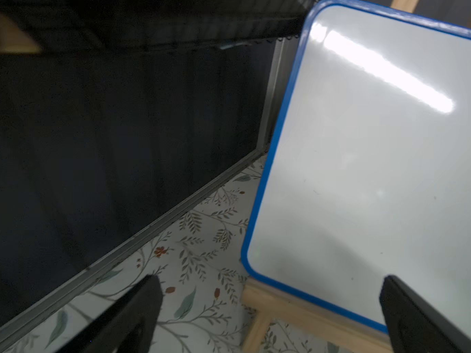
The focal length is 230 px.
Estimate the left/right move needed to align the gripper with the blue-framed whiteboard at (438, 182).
Right by 4.6 inches
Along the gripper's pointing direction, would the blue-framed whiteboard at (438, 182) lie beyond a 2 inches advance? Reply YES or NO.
YES
